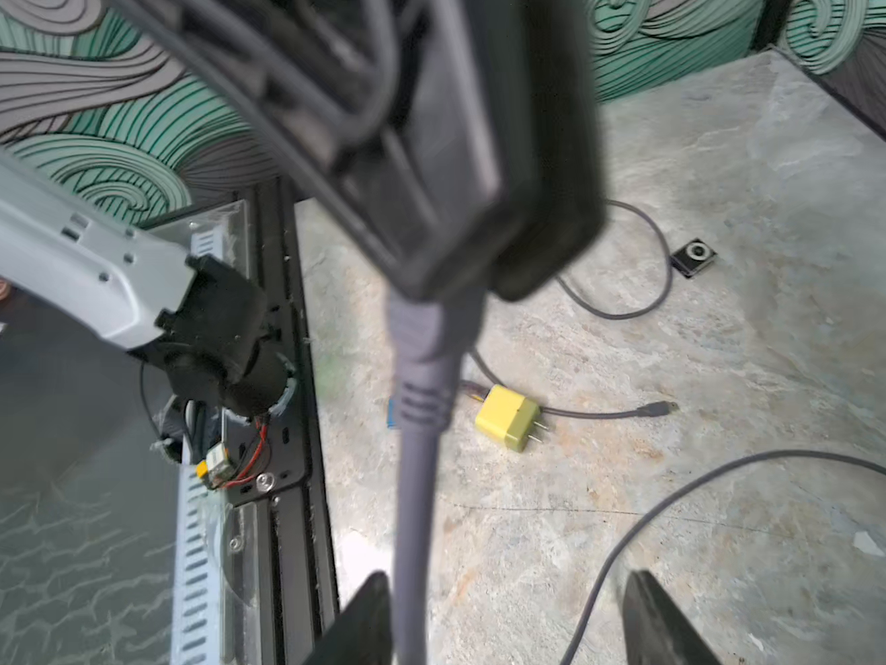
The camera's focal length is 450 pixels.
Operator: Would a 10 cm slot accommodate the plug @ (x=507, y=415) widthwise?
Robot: yes
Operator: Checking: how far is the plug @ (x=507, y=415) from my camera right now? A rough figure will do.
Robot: 40 cm
